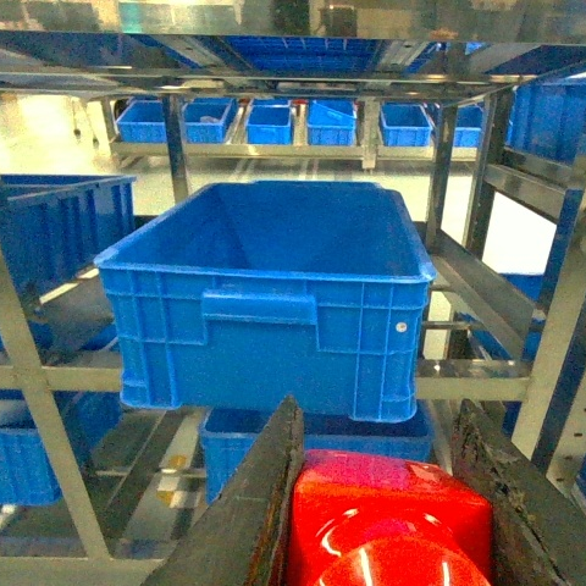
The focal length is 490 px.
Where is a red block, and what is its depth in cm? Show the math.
Position in the image: (386, 520)
Edge pixels: (292, 517), (491, 517)
Size in pixels = 491 - 292 = 199 px
True size ≈ 3.1 cm
Depth = focal length * true size / size in pixels = 490 * 3.1 / 199 = 7.6 cm
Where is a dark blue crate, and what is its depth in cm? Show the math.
Position in the image: (267, 299)
Edge pixels: (103, 285), (425, 306)
Size in pixels = sqrt((425 - 103)^2 + (306 - 285)^2) = 323 px
True size ≈ 30.9 cm
Depth = focal length * true size / size in pixels = 490 * 30.9 / 323 = 46.9 cm
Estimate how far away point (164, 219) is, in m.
0.62
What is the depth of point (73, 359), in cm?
62.7
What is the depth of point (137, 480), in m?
1.00
